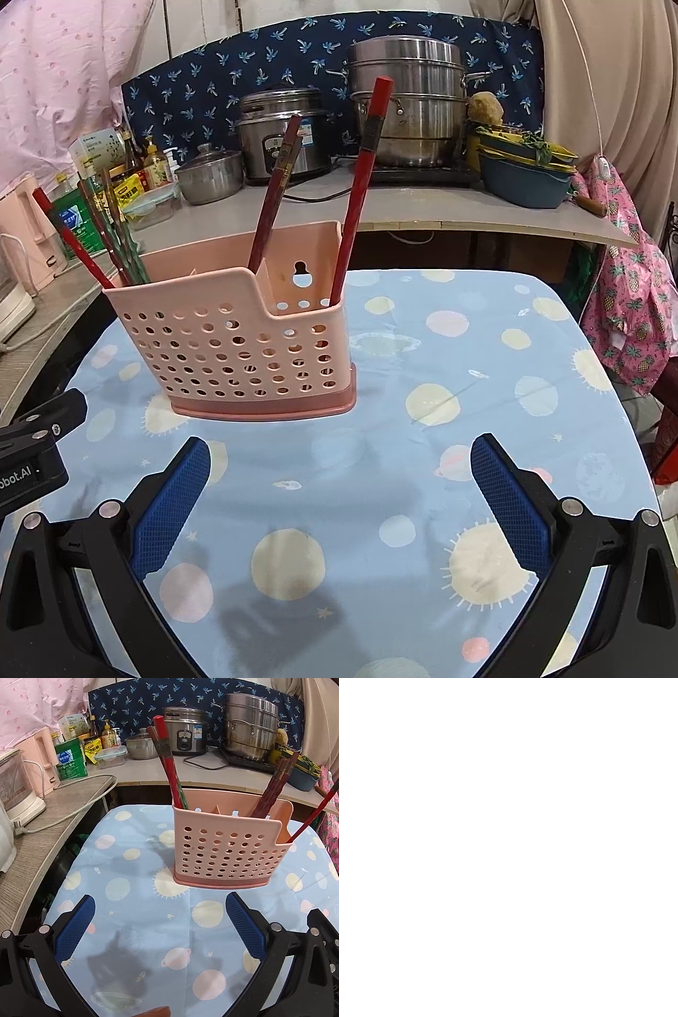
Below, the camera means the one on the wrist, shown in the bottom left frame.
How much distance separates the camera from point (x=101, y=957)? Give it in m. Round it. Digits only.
0.18
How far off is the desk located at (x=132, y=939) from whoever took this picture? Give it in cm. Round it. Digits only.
20
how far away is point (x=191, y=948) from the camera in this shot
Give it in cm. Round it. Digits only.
19
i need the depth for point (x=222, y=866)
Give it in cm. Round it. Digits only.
22
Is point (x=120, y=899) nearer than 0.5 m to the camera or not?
yes
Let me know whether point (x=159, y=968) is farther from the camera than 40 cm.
no
